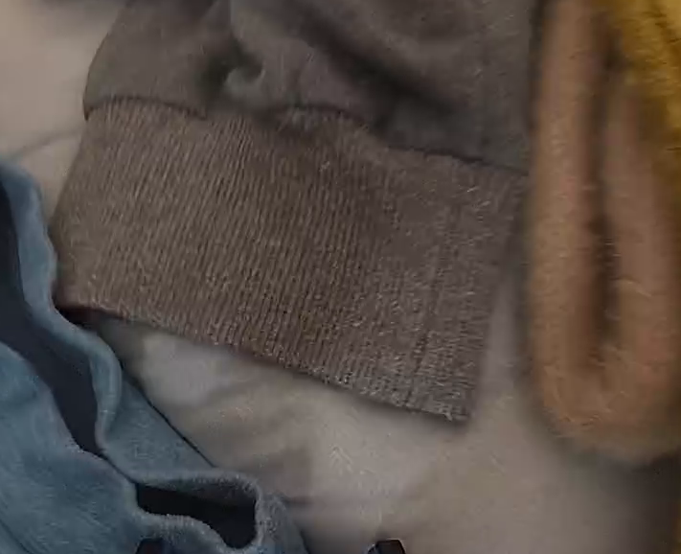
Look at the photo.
**Question:** Estimate the camera's range to point (559, 98). [inches]
**Answer:** 4.4

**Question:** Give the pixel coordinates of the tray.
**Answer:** tray not found

**Question:** how far apart the crumpled grey sweatshirt near (288, 150) and point (594, 25)
[inches]
**Answer:** 2.8

